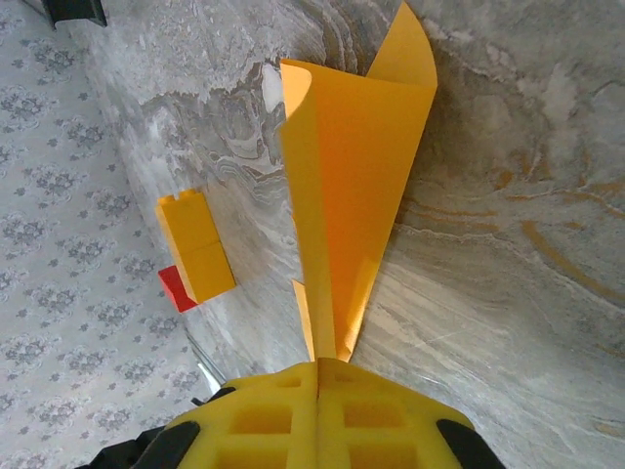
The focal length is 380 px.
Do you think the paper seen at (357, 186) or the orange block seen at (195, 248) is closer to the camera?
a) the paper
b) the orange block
a)
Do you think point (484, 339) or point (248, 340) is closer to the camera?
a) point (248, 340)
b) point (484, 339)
b)
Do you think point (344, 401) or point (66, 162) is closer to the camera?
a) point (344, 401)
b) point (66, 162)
a)
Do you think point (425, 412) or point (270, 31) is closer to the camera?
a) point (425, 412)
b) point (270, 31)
a)
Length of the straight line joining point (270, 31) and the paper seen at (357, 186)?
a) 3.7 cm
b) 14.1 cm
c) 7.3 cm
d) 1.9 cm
c)
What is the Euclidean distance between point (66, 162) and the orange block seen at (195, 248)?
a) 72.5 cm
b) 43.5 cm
b)
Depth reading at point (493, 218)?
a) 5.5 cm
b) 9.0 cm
b)
